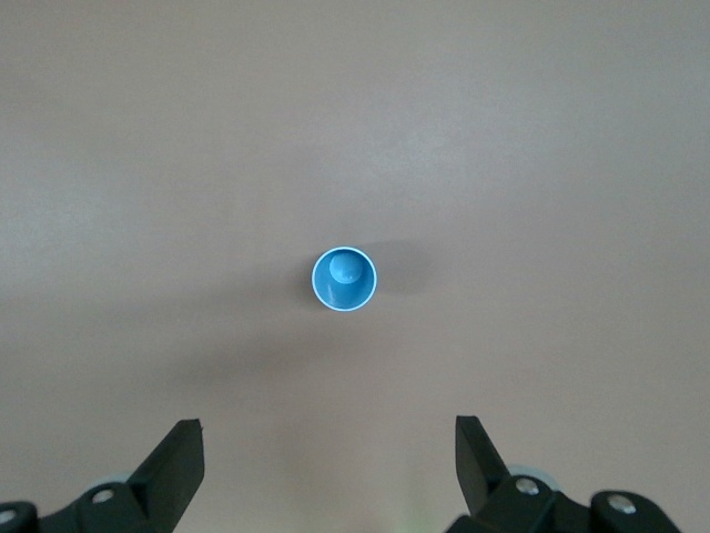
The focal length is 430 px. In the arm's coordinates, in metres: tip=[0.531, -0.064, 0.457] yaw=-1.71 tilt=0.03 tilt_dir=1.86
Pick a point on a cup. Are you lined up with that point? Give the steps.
Cup: at (344, 278)
Where the gripper would land: (355, 270)
Error right in the image: about -0.016 m
Error up in the image: about -0.011 m
Image right, in the arm's axes = (cos(yaw), sin(yaw)) = (cos(-1.71), sin(-1.71)) = (-0.139, -0.990)
Image up, in the arm's axes = (-sin(yaw), cos(yaw)) = (0.990, -0.139)
Move = error right * image right + error up * image up = -0.016 * (-0.139, -0.990) + (-0.011) * (0.990, -0.139) = (-0.009, 0.017) m
Goal = tip + move = (0.531, -0.064) + (-0.009, 0.017) = (0.522, -0.047) m
Distance to move = sqrt((-0.009)^2 + 0.017^2) = 0.019 m
Lined up (within 0.02 m)? 0.019 < 0.02, so yes
